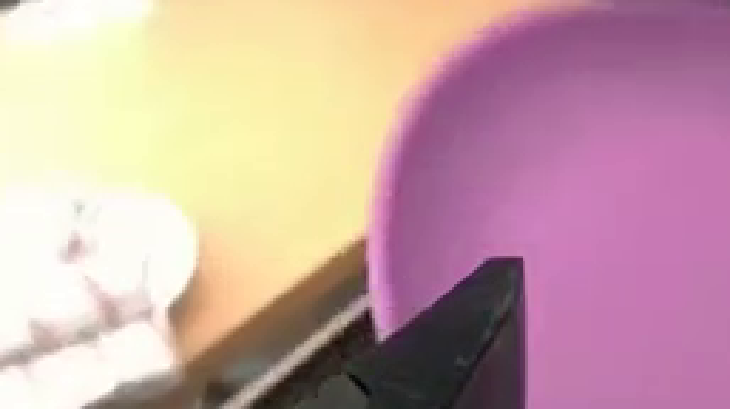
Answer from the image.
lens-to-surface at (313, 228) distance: 712 mm.
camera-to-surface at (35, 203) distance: 657 mm.
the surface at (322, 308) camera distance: 663 mm.
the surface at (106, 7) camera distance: 1286 mm.
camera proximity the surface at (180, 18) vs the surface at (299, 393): The surface at (299, 393).
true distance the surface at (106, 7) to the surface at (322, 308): 769 mm.
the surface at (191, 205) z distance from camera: 760 mm.
